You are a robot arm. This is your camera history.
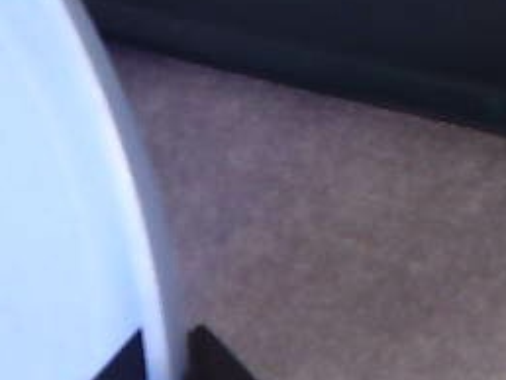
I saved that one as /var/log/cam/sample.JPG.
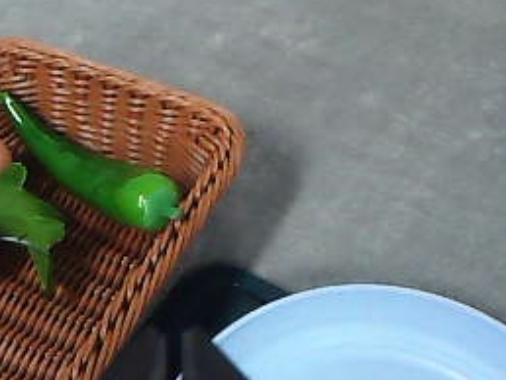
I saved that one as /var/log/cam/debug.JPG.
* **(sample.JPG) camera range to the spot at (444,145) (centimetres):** 28.4
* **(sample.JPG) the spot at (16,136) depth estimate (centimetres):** 12.6
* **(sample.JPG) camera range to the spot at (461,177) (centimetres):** 28.1
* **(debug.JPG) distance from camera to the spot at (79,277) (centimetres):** 47.7
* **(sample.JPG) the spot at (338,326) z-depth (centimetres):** 28.1
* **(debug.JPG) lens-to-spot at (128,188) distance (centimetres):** 44.1
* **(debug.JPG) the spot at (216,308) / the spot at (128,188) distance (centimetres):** 8.0
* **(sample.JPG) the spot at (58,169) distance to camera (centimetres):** 12.4
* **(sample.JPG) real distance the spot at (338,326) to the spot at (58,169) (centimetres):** 17.2
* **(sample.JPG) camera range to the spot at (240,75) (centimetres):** 30.6
